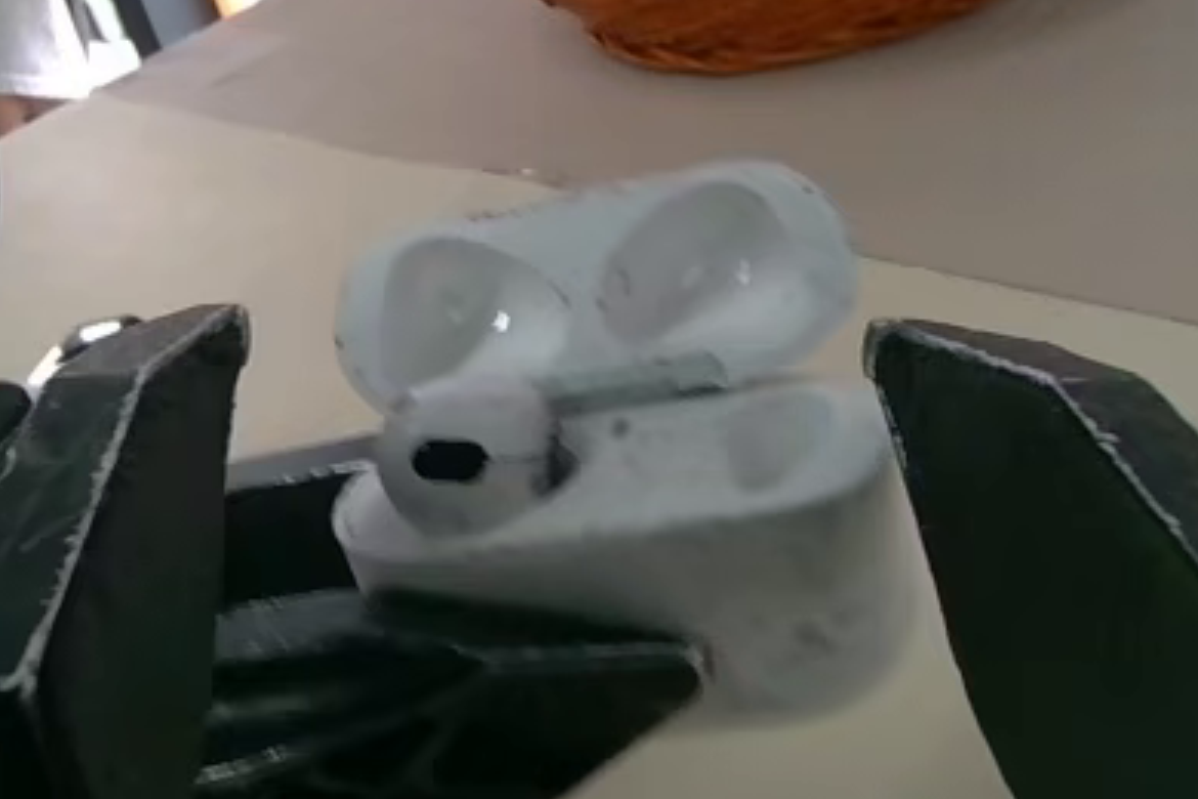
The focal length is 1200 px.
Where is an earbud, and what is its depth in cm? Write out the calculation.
Pixel: (471, 447)
Edges: (378, 475), (557, 433)
Size in the image = sqrt((557 - 378)^2 + (475 - 433)^2) = 184 px
Physical size ≈ 1.7 cm
Depth = focal length * physical size / size in the image = 1200 * 1.7 / 184 = 11.1 cm
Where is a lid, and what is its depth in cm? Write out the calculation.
Pixel: (704, 278)
Edges: (339, 354), (850, 249)
Size in the image = sqrt((850 - 339)^2 + (354 - 249)^2) = 522 px
Physical size ≈ 4.9 cm
Depth = focal length * physical size / size in the image = 1200 * 4.9 / 522 = 11.3 cm
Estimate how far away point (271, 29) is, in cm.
65.6
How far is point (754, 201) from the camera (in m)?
0.110
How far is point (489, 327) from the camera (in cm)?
11.7
